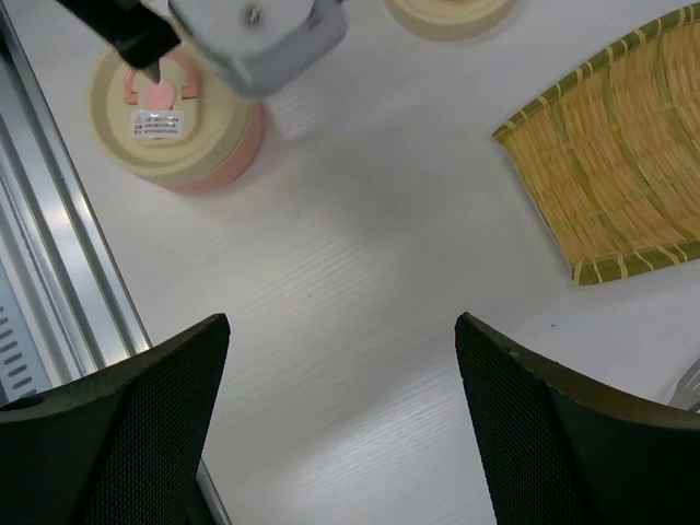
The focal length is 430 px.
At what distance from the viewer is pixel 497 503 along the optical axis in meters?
0.112

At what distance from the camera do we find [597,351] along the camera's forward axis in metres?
0.318

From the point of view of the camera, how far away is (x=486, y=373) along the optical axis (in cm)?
12.0

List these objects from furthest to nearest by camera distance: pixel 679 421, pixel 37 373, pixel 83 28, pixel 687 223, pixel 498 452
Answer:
1. pixel 83 28
2. pixel 37 373
3. pixel 687 223
4. pixel 498 452
5. pixel 679 421

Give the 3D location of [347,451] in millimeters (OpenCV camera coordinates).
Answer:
(-2, 142, 328)

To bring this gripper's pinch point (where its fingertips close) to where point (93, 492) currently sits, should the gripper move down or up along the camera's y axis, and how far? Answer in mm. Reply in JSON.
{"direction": "down", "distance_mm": 18}

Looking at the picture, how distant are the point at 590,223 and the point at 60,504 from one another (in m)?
0.329

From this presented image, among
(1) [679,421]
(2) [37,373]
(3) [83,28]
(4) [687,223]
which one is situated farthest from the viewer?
(3) [83,28]

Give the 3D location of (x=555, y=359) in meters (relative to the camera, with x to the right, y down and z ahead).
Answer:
(0.155, 0.070, 0.321)

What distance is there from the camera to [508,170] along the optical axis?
336 millimetres

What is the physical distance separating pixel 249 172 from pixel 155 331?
152 mm

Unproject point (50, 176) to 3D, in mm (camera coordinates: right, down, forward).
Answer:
(-261, -78, 370)

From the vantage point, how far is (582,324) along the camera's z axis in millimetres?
321

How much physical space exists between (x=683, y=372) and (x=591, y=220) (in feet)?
0.434

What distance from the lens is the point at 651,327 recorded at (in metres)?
0.316

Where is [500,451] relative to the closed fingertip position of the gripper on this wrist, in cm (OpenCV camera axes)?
(4.3, 2.8, -3.9)

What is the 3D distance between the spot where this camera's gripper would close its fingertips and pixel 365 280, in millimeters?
190

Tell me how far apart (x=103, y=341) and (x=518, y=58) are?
0.411 meters

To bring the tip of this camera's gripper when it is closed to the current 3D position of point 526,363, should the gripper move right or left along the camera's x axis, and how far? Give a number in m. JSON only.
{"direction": "right", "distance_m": 0.045}

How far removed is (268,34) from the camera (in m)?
0.124

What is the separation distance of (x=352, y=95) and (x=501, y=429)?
0.307m

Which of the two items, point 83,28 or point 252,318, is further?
point 83,28

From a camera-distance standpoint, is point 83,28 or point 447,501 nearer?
point 447,501

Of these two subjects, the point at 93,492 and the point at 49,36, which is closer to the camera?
the point at 93,492

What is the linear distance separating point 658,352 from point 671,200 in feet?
0.369

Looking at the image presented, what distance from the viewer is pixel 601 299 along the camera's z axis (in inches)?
12.65

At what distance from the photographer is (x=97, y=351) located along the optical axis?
1.152 feet
